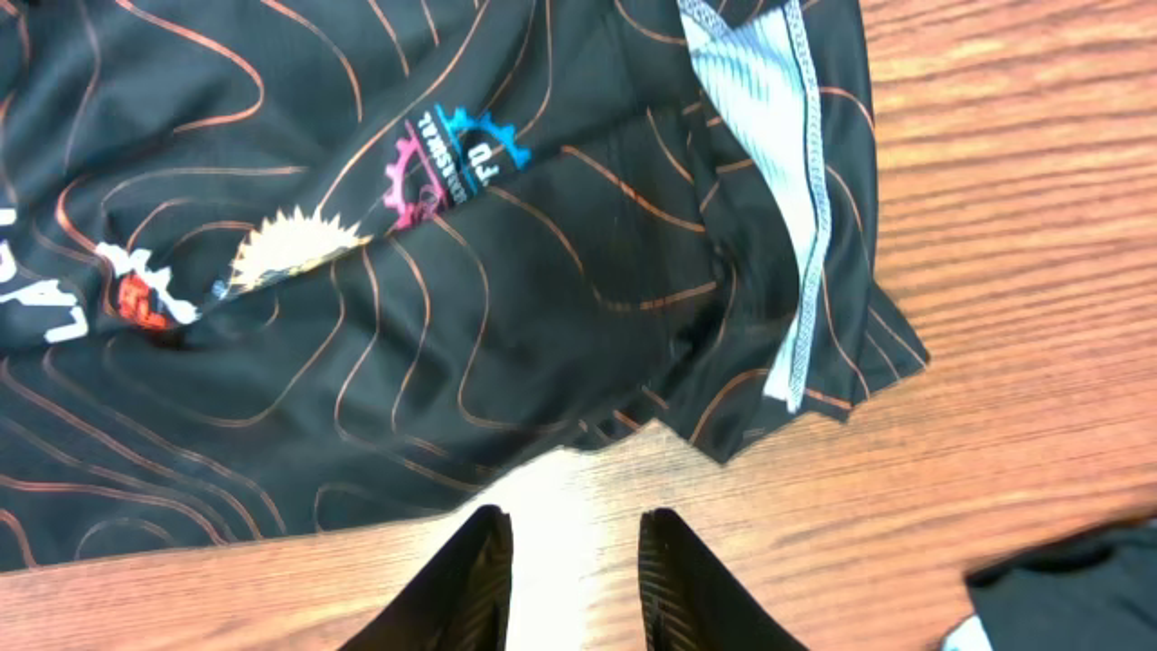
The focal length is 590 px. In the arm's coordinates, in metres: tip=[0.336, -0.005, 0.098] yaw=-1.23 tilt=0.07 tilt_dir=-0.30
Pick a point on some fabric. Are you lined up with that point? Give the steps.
Fabric: pixel (400, 254)
Going straight down, the gripper lands at: (562, 319)
Error right in the image ≈ -0.050 m
Error up in the image ≈ 0.020 m
Image right, in the arm's axes = (cos(yaw), sin(yaw)) = (cos(-1.23), sin(-1.23)) = (0.334, -0.942)
Image up, in the arm's axes = (-sin(yaw), cos(yaw)) = (0.942, 0.334)
Move = error right × image right + error up × image up = -0.050 × (0.334, -0.942) + 0.020 × (0.942, 0.334) = (0.002, 0.054) m
Target = tip + move = (0.336, -0.005) + (0.002, 0.054) = (0.338, 0.049) m
Length of the move = √(0.002² + 0.054²) = 0.054 m
Lined up (within 0.02 m)? 0.054 ≥ 0.02, so no
